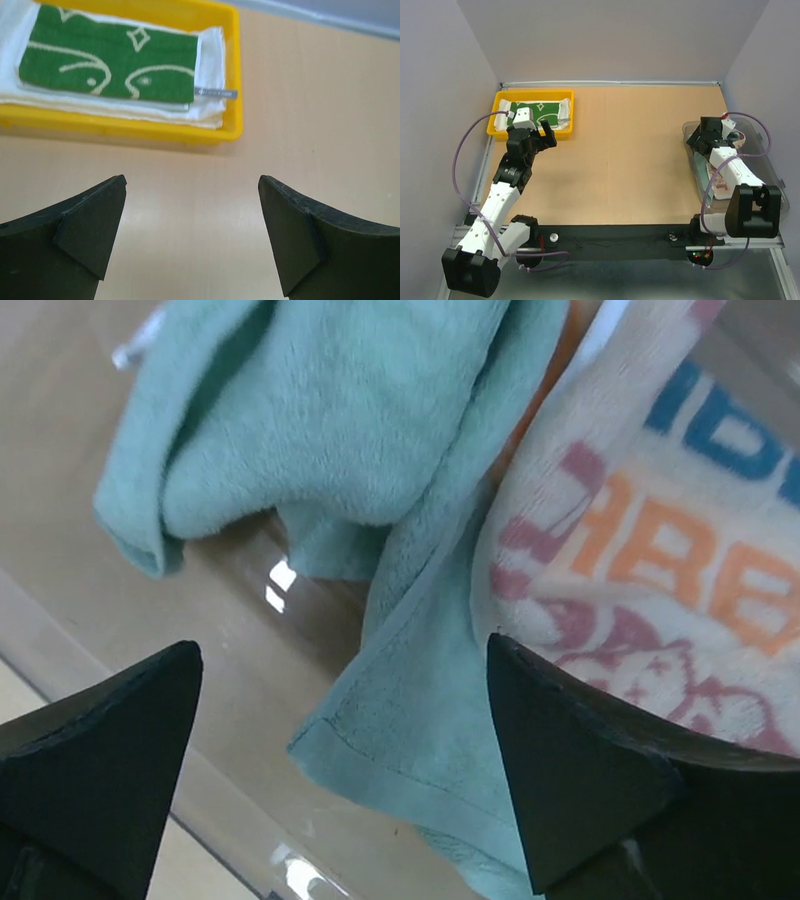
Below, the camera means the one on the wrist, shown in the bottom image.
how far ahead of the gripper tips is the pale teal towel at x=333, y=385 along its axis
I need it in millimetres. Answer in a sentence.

Along the gripper's pointing direction, the pale teal towel at x=333, y=385 lies ahead of the fingertips by 34 millimetres.

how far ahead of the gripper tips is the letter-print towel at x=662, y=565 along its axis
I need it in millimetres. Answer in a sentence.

Along the gripper's pointing direction, the letter-print towel at x=662, y=565 lies ahead of the fingertips by 49 millimetres.

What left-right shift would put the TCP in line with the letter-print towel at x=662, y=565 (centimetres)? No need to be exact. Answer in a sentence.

The side-to-side move that centers the gripper on the letter-print towel at x=662, y=565 is 11 centimetres right.

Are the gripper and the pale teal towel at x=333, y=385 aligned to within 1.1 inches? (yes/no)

No.

